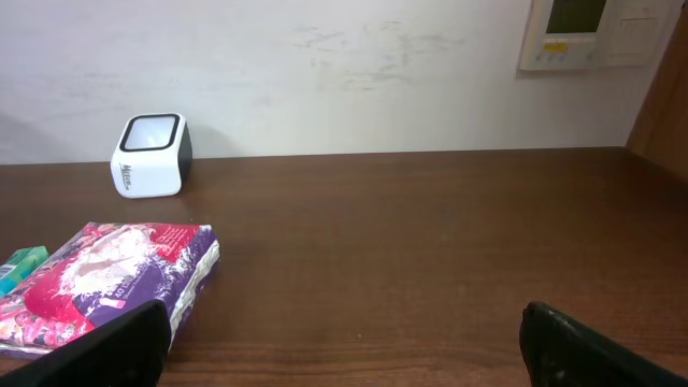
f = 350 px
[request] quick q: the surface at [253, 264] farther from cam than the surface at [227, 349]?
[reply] Yes.
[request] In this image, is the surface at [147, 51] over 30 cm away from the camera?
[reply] Yes.
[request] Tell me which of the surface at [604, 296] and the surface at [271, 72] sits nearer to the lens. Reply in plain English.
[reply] Between the surface at [604, 296] and the surface at [271, 72], the one closer to the camera is the surface at [604, 296].
